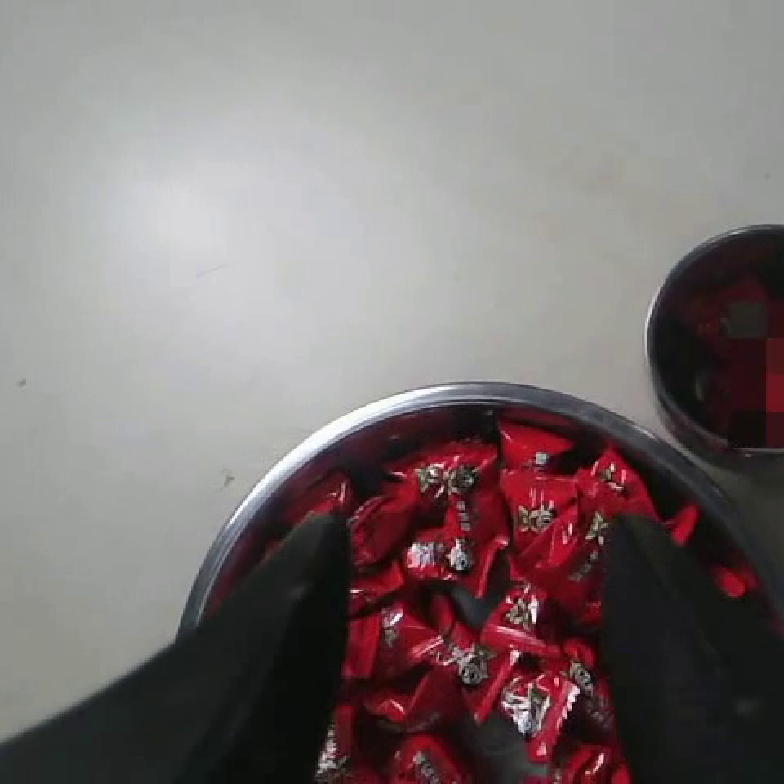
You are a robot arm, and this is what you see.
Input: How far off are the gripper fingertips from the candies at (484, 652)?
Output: 18.8 centimetres, roughly.
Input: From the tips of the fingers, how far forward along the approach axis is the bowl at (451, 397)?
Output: Roughly 16.9 centimetres.
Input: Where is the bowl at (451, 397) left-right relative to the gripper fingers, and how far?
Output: Best guess: 0.8 centimetres left.
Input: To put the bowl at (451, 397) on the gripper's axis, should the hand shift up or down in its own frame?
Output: Go down.
